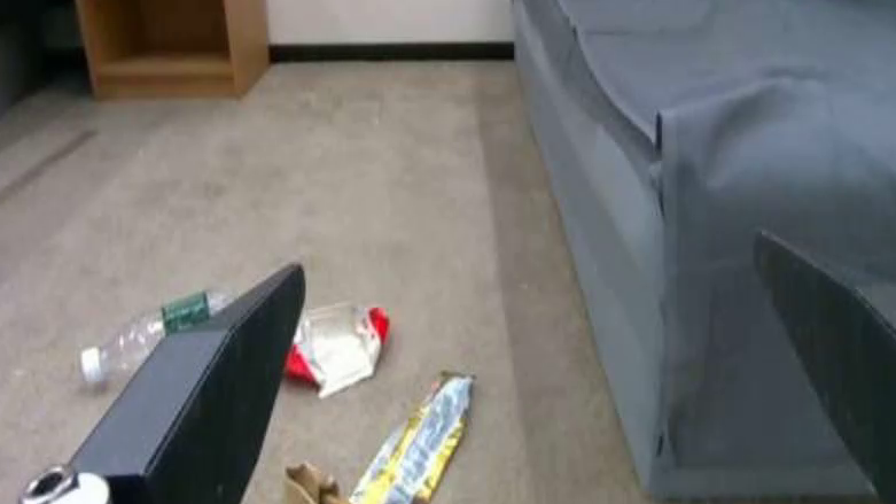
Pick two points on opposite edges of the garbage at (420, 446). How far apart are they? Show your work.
True span ≈ 6.7 cm
Edges: (394, 432), (447, 462)
Apparent span = sqrt((447 - 394)^2 + (462 - 432)^2) = 61 px
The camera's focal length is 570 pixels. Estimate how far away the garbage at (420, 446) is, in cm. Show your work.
Distance = focal length * true span / apparent span = 570 * 6.7 / 61 = 62.6 cm
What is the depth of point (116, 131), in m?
1.369
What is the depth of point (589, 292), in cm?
74.8
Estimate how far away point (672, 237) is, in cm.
42.3
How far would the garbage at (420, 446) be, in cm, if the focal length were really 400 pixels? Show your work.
Distance = focal length * true span / apparent span = 400 * 6.7 / 61 = 43.9 cm
